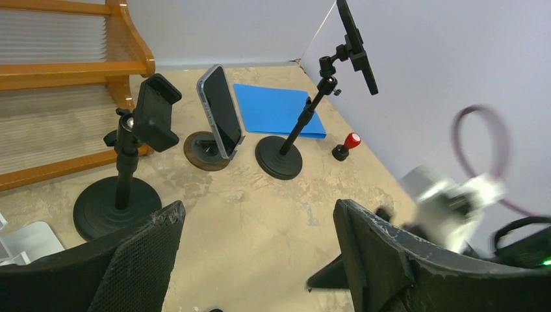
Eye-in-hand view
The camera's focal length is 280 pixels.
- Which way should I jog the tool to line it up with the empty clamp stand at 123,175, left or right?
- Should be left.
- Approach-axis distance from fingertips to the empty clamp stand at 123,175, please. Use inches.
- 4.9 inches forward.
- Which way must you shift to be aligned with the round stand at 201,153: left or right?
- Left for the round stand at 201,153.
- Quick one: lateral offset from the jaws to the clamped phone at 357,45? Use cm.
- I'd say 11.9 centimeters to the right.
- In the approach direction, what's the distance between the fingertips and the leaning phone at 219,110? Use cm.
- 27.6 centimeters along the approach axis.
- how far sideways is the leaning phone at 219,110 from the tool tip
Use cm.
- 8.7 centimeters to the left, roughly.
